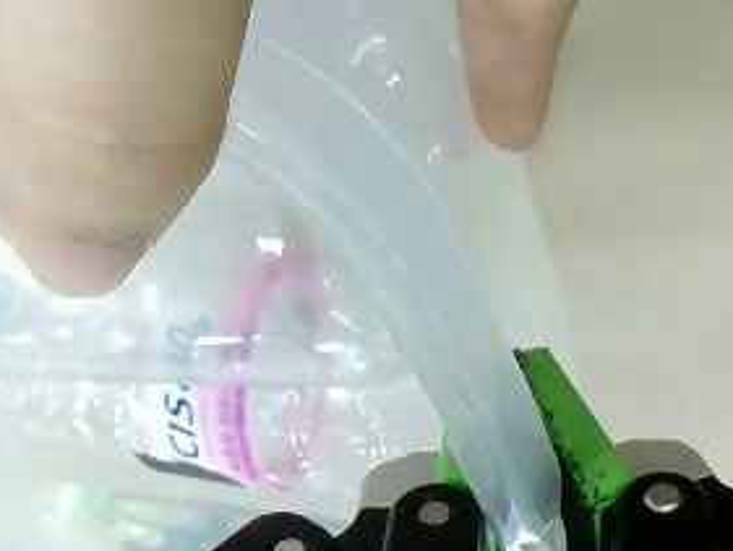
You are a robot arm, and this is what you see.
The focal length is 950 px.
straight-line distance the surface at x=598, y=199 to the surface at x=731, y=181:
0.046 m
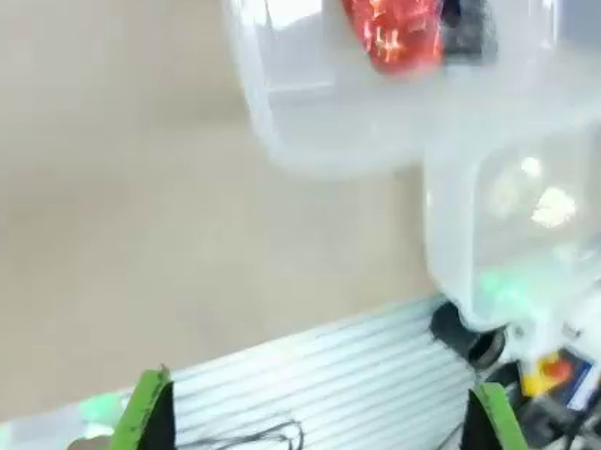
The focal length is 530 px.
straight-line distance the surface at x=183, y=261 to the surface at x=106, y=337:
0.105 m
